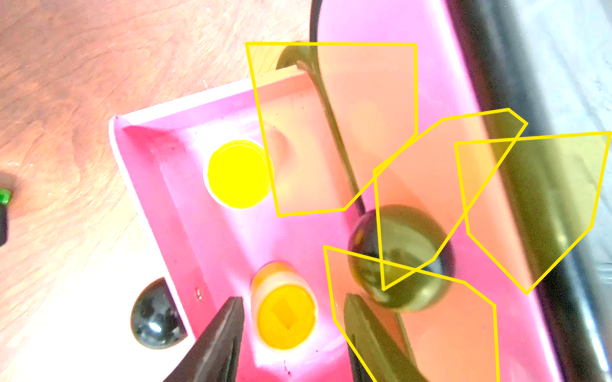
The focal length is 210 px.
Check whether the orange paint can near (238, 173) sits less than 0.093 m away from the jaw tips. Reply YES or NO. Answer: YES
